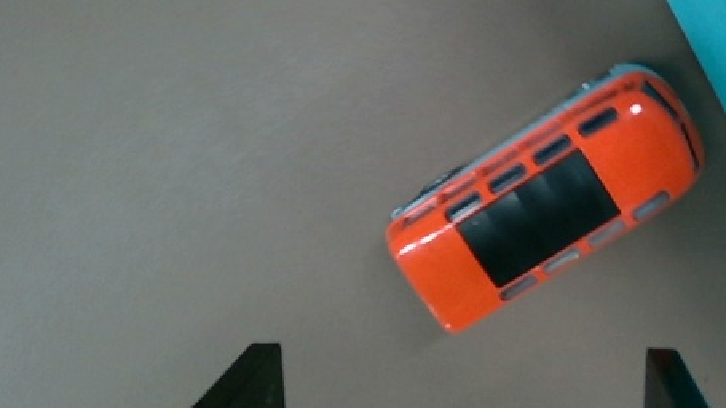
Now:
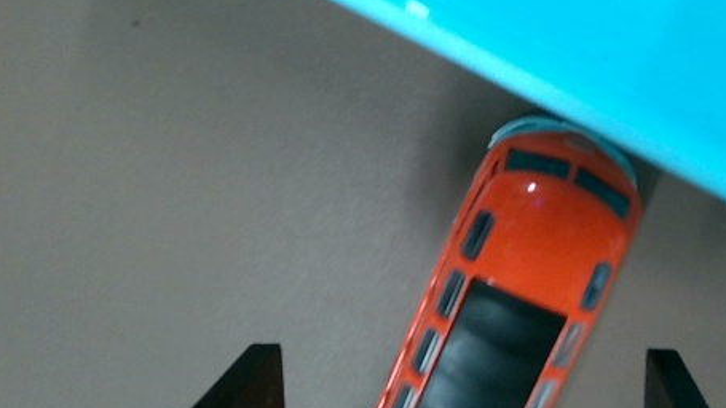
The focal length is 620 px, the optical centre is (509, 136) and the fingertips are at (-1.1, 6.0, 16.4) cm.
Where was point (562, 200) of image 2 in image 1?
[667, 133]
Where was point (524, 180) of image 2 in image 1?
[649, 105]
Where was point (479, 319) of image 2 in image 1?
[563, 178]
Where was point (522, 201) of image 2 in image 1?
[641, 117]
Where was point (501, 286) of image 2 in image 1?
[592, 165]
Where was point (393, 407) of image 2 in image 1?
[454, 204]
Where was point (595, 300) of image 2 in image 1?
[642, 216]
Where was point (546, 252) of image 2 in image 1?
[636, 160]
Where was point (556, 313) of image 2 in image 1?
[616, 205]
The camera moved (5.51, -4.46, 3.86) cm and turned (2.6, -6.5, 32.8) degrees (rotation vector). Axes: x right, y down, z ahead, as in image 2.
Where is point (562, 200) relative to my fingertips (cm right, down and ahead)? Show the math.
Match in image 1: (667, 133)
Lens distortion: small
Corrected for the turn = (667, 133) rotated by (-2.6, 6.5, -32.8) degrees = (720, 52)
Shift in x = 720 - 562 = 158 px
Pixels from centre = 720 - 509 = 211 px
Depth = (focal length * move right - pixels from centre * move ahead) / shift = (620 * 5.51 - 211 * 3.86) / 158 = (3416.2 - 814.46) / 158 = 2601.74 / 158 = 16.5 cm
Right of the camera = (x - centre x) * depth / focal length = (562 - 509) * 16.5 / 620 = 1.4 cm
Down from the camera = (y - centre y) * depth / focal length = (200 - 136) * 16.5 / 620 = 1.7 cm
From the fingertips = (right, down, depth) - fingertips = (1.4, 1.7, 16.5) - (-1.1, 6.0, 16.4) = (2.5, -4.3, 0.1) cm
If I closed now, would that point be between the fingertips? no
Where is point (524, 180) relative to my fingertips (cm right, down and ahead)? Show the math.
Match in image 1: (649, 105)
Lens distortion: small
Corrected for the turn = (649, 105) rotated by (-2.6, 6.5, -32.8) degrees = (688, 39)
Shift in x = 688 - 524 = 164 px
Pixels from centre = 688 - 509 = 179 px
Depth = (focal length * move right - pixels from centre * move ahead) / shift = (620 * 5.51 - 179 * 3.86) / 164 = (3416.2 - 690.94) / 164 = 2725.26 / 164 = 16.6 cm
Right of the camera = (x - centre x) * depth / focal length = (524 - 509) * 16.6 / 620 = 0.4 cm
Down from the camera = (y - centre y) * depth / focal length = (180 - 136) * 16.6 / 620 = 1.2 cm
From the fingertips = (right, down, depth) - fingertips = (0.4, 1.2, 16.6) - (-1.1, 6.0, 16.4) = (1.5, -4.8, 0.2) cm
If I closed now, would that point be between the fingertips? no
